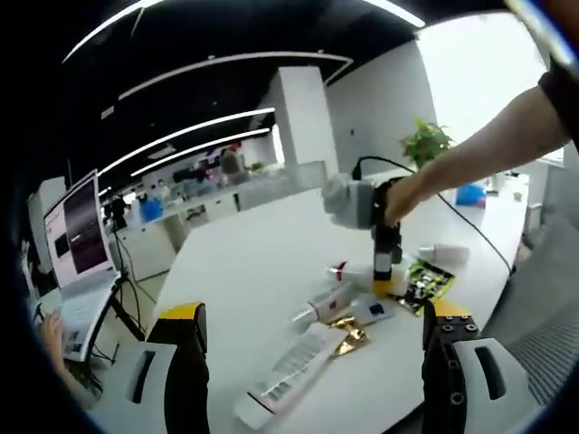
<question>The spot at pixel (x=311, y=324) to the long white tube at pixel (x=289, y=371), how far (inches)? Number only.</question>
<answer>3.9</answer>
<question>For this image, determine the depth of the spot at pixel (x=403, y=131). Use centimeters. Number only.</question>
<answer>220.6</answer>
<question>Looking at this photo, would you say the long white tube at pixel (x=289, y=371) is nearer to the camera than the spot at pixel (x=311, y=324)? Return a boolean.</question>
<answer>true</answer>
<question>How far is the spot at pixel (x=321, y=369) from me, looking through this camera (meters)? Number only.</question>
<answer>0.194</answer>
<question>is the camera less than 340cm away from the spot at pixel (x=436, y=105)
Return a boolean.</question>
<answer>true</answer>
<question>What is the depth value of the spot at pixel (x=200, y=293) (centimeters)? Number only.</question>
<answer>39.3</answer>
